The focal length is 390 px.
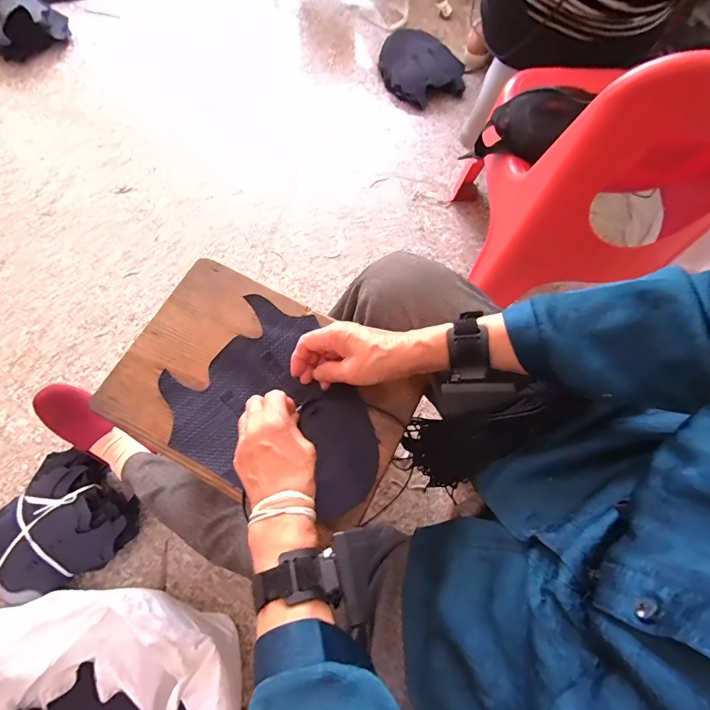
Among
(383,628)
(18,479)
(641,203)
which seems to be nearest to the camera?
(383,628)

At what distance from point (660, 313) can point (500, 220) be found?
48.9 centimetres

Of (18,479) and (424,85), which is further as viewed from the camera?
(424,85)

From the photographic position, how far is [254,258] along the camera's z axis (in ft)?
3.215

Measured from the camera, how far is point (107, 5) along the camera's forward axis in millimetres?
1269

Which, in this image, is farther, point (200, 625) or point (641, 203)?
point (641, 203)

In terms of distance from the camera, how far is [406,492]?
80.6 centimetres

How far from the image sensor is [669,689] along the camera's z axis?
0.173 m

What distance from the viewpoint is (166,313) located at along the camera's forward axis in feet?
1.575

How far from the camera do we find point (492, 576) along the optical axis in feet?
1.170

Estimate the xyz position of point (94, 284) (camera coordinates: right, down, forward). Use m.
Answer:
(-0.634, -0.172, 0.943)

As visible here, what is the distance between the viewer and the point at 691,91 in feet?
1.351

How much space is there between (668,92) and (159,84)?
54.37 inches

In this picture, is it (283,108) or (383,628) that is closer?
(383,628)

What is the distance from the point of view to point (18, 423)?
0.830 metres

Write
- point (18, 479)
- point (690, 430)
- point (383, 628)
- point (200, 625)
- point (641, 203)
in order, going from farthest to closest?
point (641, 203) → point (18, 479) → point (200, 625) → point (383, 628) → point (690, 430)

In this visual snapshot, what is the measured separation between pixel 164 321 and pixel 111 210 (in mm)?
752

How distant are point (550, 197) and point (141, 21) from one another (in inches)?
57.63

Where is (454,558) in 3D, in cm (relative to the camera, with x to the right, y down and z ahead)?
(9.9, 20.1, 38.3)

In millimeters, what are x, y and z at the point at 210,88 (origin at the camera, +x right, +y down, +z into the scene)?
(-443, -817, 1188)

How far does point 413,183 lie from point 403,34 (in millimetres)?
568

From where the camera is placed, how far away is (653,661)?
18.3 cm

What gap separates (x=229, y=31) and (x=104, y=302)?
116.1 centimetres
